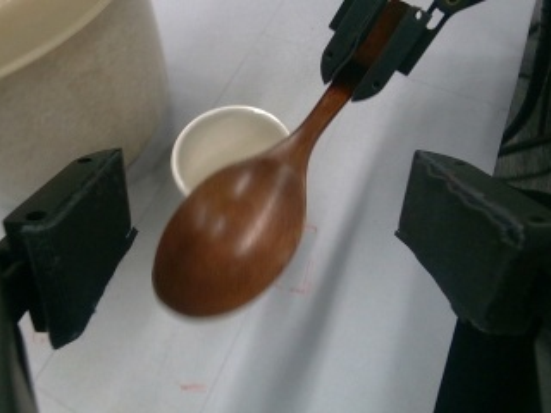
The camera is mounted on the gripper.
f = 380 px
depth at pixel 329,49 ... 158 millimeters
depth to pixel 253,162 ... 129 millimeters
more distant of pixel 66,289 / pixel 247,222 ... pixel 247,222
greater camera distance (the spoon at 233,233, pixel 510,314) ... the spoon at 233,233
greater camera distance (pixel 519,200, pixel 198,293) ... pixel 198,293
